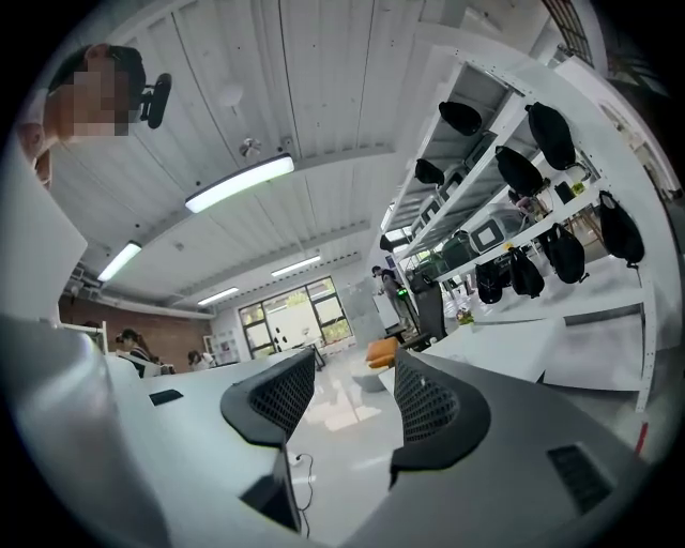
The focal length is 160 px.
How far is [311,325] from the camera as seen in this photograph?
4.289 metres

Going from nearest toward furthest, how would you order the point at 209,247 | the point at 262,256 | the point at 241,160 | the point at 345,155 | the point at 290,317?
the point at 241,160 < the point at 345,155 < the point at 209,247 < the point at 262,256 < the point at 290,317

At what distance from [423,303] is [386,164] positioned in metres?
2.112

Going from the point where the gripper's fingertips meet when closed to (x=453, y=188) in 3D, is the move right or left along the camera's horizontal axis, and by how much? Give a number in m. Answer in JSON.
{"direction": "right", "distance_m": 0.771}

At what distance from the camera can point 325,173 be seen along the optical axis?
6.738 ft

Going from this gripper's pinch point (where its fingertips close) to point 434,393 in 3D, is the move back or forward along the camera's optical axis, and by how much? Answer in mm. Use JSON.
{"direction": "back", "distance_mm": 50}

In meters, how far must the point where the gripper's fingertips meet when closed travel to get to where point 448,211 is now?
1.288

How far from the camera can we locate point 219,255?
2.701m

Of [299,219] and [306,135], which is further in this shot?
[299,219]

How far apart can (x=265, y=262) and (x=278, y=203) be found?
1593mm

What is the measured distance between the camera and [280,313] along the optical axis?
4.319m

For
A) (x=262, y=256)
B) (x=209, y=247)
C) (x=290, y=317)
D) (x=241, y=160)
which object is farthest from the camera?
(x=290, y=317)

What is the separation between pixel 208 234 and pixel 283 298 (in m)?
2.722

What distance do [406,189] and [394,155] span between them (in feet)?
3.770

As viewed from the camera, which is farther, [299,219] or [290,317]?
[290,317]

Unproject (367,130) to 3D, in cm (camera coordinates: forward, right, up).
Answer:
(159.4, 25.1, 175.1)

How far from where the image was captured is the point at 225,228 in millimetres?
2176

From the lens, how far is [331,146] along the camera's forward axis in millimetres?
1672

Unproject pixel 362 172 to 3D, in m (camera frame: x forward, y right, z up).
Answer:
(2.252, 0.234, 1.539)

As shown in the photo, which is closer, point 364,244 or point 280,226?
point 280,226

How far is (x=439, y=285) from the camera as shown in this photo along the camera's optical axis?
115.2 cm

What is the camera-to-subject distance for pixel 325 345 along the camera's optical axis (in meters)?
4.171

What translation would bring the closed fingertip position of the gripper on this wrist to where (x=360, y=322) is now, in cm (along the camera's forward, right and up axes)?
(429.9, 37.3, -135.0)

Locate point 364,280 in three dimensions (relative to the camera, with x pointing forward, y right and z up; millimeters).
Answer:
(4711, 510, -243)

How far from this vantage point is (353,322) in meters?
4.402

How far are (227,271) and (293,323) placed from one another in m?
2.194

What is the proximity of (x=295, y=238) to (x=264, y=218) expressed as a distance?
30.89 inches
